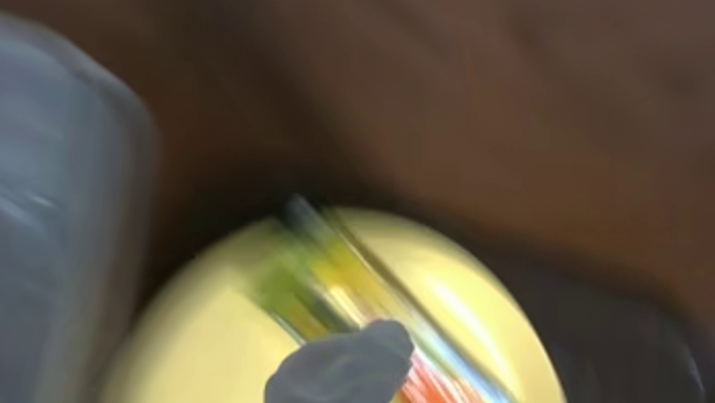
depth to the point at (x=311, y=173) (inches): 11.4
lens-to-point at (x=317, y=206) distance (inches): 11.3
dist the point at (x=274, y=13) to the point at (x=707, y=122) (inches): 10.4
